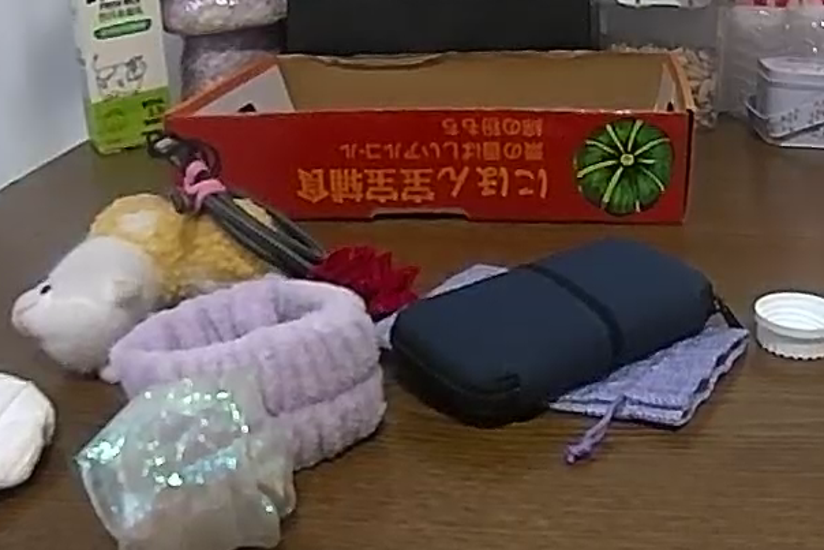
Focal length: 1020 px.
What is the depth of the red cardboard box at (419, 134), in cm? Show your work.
Real span ≈ 31.3 cm
Edges: (177, 132), (692, 138)
Apparent span = sqrt((692 - 177)^2 + (138 - 132)^2) = 515 px
Depth = focal length * real span / apparent span = 1020 * 31.3 / 515 = 62.0 cm
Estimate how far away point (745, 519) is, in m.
0.335
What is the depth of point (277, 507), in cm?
31.4
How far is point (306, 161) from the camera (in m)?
0.599
